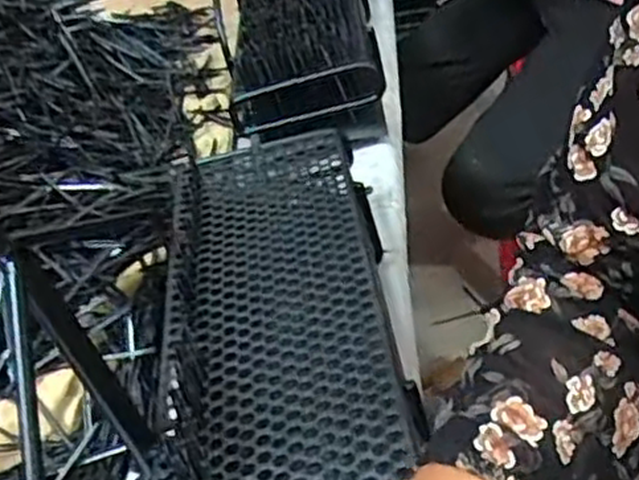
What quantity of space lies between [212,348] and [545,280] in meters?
0.238

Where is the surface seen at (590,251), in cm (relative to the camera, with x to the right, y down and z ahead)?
(11.4, 0.5, 33.2)

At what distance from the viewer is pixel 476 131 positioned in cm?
98.2

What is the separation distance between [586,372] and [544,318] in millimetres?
28

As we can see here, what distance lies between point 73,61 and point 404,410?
0.700 m

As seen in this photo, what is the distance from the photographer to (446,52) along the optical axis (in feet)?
4.016

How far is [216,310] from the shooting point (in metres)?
0.537

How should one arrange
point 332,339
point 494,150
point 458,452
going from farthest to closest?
point 494,150, point 332,339, point 458,452

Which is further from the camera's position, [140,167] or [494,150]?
[494,150]

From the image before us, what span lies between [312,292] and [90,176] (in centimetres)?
34.1

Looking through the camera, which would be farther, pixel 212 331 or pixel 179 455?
pixel 212 331

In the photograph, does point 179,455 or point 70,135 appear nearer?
point 179,455

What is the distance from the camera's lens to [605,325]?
33.0cm

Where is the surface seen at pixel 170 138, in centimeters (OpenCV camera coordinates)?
(-16.9, -11.6, 94.6)

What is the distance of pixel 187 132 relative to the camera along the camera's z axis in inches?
37.22

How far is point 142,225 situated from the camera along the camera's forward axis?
2.403 ft

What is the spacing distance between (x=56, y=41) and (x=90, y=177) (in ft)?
0.940

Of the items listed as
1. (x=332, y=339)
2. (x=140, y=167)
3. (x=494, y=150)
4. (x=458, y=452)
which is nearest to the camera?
(x=458, y=452)

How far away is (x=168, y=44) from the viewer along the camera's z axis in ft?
3.814

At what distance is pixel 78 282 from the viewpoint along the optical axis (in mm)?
665

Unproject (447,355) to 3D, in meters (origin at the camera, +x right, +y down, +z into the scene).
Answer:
(0.228, 0.204, 1.416)

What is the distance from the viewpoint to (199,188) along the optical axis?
68.3cm

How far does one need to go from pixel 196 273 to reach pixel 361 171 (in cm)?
27.1
